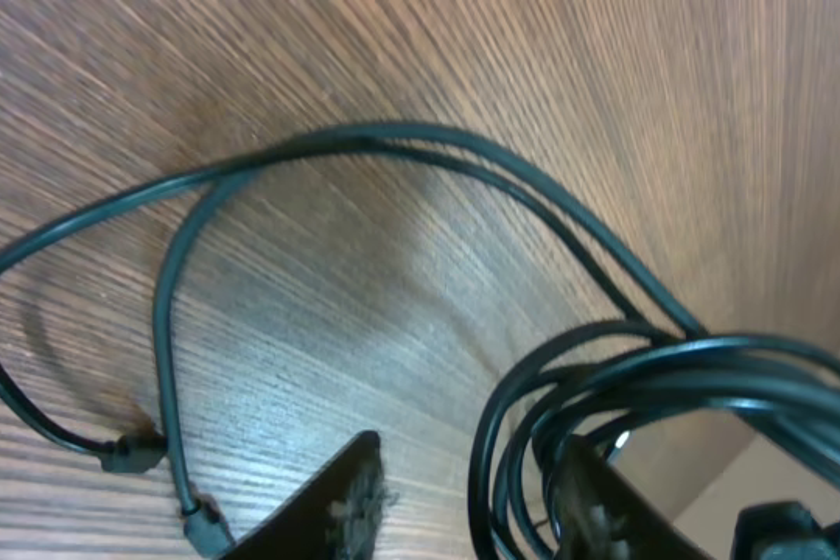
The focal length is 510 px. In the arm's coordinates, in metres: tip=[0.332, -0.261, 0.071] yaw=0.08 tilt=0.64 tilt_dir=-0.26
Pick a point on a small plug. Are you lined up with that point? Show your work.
Small plug: at (137, 453)
Going straight down, the gripper lands at: (310, 252)
Error right in the picture ~ -0.063 m
Error up in the picture ~ -0.048 m
Picture right, in the arm's axes = (cos(yaw), sin(yaw)) = (cos(0.08), sin(0.08)) = (0.997, 0.080)
Picture up, in the arm's axes = (-sin(yaw), cos(yaw)) = (-0.080, 0.997)
Move = error right * picture right + error up * picture up = -0.063 * (0.997, 0.080) + (-0.048) * (-0.080, 0.997) = (-0.059, -0.053) m
New position = tip + move = (0.332, -0.261) + (-0.059, -0.053) = (0.273, -0.314) m
Distance to move = sqrt((-0.059)**2 + (-0.053)**2) = 0.079 m
Lined up (within 0.02 m)? 0.079 >= 0.02, so no
